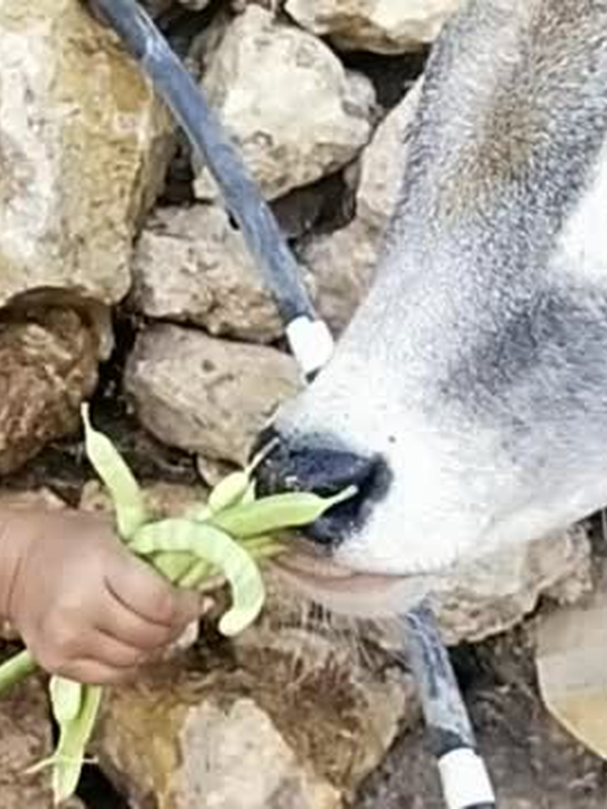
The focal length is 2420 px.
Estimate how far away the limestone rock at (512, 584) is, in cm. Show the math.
Edges: (438, 619), (591, 547)
Real size ≈ 15.8 cm
Size in the image = √((591 - 438)² + (619 - 547)²) = 169 px
Depth = focal length · real size / size in the image = 2420 · 15.8 / 169 = 226.2 cm
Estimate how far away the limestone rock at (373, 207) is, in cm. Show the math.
Edges: (418, 91), (315, 298)
Real size ≈ 21.3 cm
Size in the image = √((418 - 315)² + (298 - 91)²) = 231 px
Depth = focal length · real size / size in the image = 2420 · 21.3 / 231 = 223.1 cm
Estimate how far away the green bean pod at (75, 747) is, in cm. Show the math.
Edges: (67, 680), (66, 799)
Real size ≈ 6.5 cm
Size in the image = √((67 - 66)² + (799 - 680)²) = 119 px
Depth = focal length · real size / size in the image = 2420 · 6.5 / 119 = 132.2 cm
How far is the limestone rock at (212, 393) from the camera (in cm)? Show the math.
Edges: (127, 354), (295, 393)
Real size ≈ 16.2 cm
Size in the image = √((295 - 127)² + (393 - 354)²) = 172 px
Depth = focal length · real size / size in the image = 2420 · 16.2 / 172 = 227.9 cm
